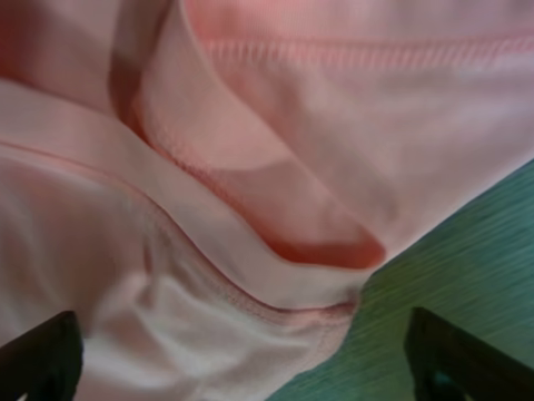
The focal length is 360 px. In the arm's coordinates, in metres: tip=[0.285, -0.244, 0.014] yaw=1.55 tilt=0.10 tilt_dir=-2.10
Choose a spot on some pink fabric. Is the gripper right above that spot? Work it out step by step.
Pink fabric: pixel (175, 160)
Where the gripper would land: (245, 314)
Gap right in the picture ≈ -0.021 m
Gap up in the picture ≈ 0.041 m
Picture right, in the arm's axes = (cos(yaw), sin(yaw)) = (cos(1.55), sin(1.55)) = (0.021, 1.000)
Picture up, in the arm's axes = (-sin(yaw), cos(yaw)) = (-1.000, 0.021)
Move = gap right * picture right + gap up * picture up = -0.021 * (0.021, 1.000) + 0.041 * (-1.000, 0.021) = (-0.041, -0.020) m
Goal = tip + move = (0.285, -0.244) + (-0.041, -0.020) = (0.244, -0.264) m
Distance to move = sqrt((-0.041)^2 + (-0.020)^2) = 0.046 m
Lined up (within 0.02 m)? 0.046 >= 0.02, so no
